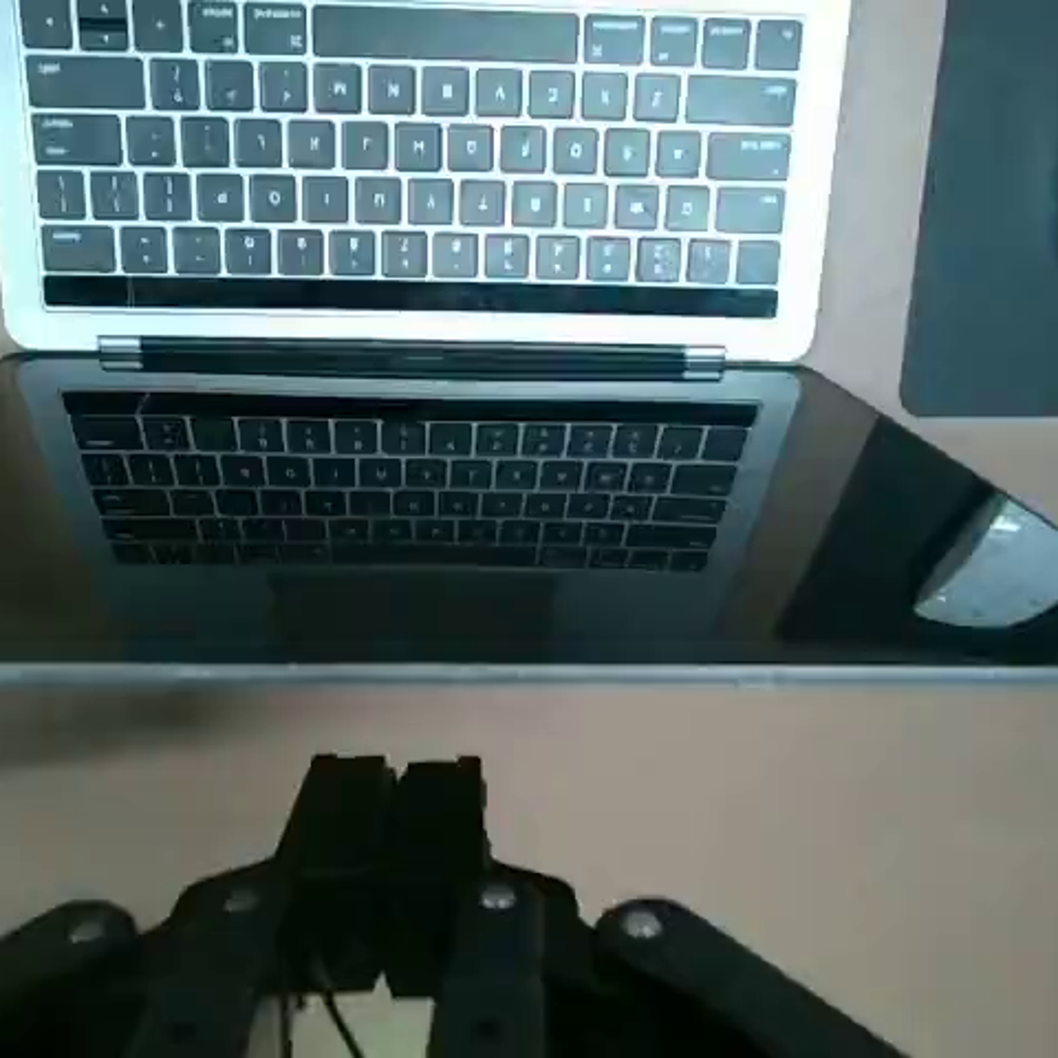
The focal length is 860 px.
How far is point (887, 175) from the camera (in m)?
0.32
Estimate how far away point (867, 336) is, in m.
0.33
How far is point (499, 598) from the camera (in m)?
0.16
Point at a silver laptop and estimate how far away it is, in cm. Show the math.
Location: (426, 285)
Opposite edges: (3, 299), (816, 299)
Span in the image = 816 - 3 = 813 px
Actual span ≈ 30.6 cm
Distance = focal length * actual span / span in the image = 860 * 30.6 / 813 = 32.4 cm
